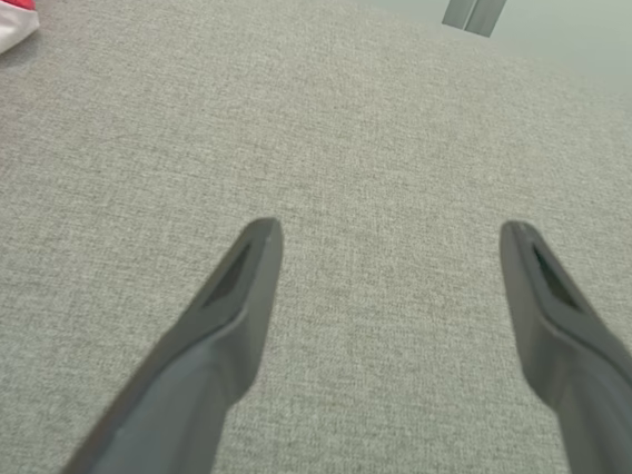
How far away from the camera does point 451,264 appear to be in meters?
0.232

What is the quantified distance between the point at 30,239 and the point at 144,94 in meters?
0.098

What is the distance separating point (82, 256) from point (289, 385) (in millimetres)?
87

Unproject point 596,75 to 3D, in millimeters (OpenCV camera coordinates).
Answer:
(251, -145, 451)

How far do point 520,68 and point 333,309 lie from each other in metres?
0.300

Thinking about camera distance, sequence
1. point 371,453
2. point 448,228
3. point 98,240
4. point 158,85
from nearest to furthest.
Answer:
1. point 371,453
2. point 98,240
3. point 448,228
4. point 158,85

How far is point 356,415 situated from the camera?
184mm

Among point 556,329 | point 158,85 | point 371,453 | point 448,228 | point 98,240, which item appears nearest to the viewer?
point 556,329

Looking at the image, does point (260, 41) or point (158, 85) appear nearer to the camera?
point (158, 85)

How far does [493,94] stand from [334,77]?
0.116 metres

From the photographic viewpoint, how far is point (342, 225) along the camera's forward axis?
0.769 feet

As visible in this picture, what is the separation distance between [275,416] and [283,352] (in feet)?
0.073

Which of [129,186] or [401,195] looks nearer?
[129,186]

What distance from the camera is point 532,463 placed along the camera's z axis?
0.607ft

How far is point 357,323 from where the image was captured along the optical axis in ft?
0.673

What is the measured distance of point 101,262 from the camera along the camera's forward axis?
20.1 centimetres

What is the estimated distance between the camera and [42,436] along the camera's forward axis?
6.48 inches

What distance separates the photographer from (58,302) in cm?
18.9

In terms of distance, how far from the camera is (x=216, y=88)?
0.282 metres

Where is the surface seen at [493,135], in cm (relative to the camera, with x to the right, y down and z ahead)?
(10.6, -6.1, 31.0)

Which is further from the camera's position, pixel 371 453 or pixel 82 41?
pixel 82 41

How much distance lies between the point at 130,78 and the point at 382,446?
20.8cm

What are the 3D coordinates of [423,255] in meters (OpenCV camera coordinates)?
(0.047, 0.008, 0.232)
